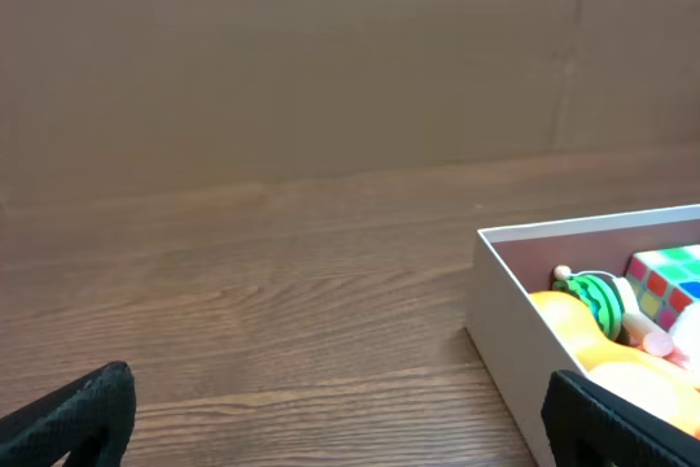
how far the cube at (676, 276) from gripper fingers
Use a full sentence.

The cube at (676, 276) is located 310 millimeters from the end effector's fingertips.

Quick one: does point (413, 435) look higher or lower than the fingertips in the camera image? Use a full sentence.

Point (413, 435) is lower in the camera image.

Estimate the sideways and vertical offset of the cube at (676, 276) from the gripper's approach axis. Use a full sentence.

It's 236 millimeters to the right and 85 millimeters down in the gripper's frame.

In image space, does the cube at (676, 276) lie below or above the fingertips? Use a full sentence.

The cube at (676, 276) appears above the fingertips in the picture.

